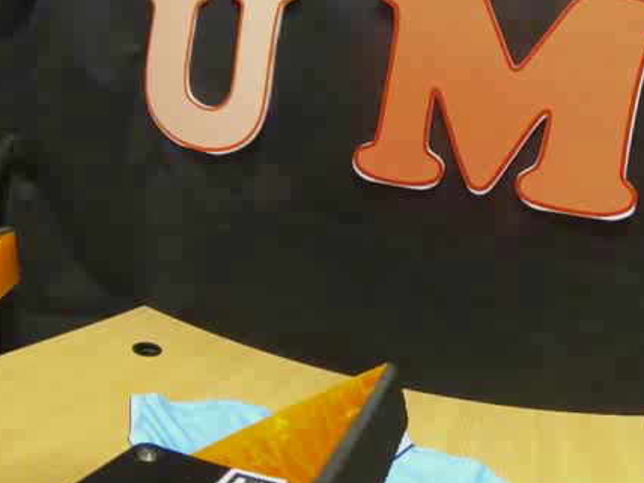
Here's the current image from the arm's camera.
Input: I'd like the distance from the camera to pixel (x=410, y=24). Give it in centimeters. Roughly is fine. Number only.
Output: 53
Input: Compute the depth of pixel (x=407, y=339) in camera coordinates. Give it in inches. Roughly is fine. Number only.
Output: 27
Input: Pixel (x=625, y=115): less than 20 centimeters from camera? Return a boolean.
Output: false
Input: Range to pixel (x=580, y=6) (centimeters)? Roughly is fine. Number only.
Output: 43
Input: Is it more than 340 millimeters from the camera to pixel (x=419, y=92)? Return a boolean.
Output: true
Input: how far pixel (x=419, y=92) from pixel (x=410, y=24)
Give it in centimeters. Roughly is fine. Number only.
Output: 10
